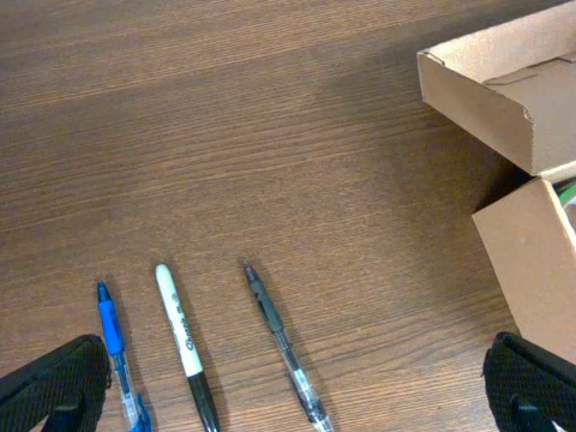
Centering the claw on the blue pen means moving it 5 inches to the left and 7 inches down.
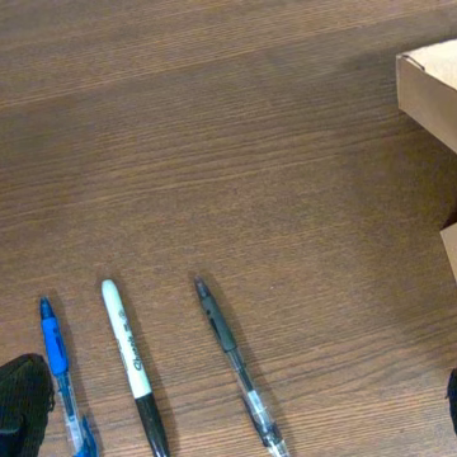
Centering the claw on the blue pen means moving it 5 inches to the left and 7 inches down.
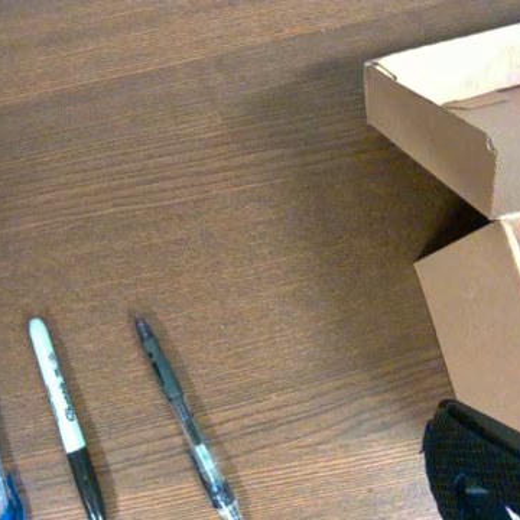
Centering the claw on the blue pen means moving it 5 inches to the left and 7 inches down.
